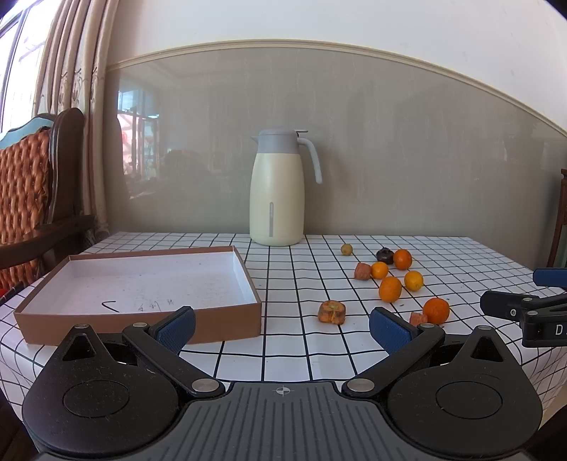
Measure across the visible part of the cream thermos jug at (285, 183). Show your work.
Actual size ≈ 27.5 cm
Edges: (283, 245), (288, 129)
Size in pixels = sqrt((288 - 283)^2 + (245 - 129)^2) = 116 px
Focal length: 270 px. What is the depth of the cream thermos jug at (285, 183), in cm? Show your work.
Depth = focal length * actual size / size in pixels = 270 * 27.5 / 116 = 64.0 cm
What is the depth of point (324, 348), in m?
0.29
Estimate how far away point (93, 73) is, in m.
0.55
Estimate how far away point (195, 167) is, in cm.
71.9
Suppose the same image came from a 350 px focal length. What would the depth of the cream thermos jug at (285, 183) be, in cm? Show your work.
Depth = focal length * actual size / size in pixels = 350 * 27.5 / 116 = 83.0 cm
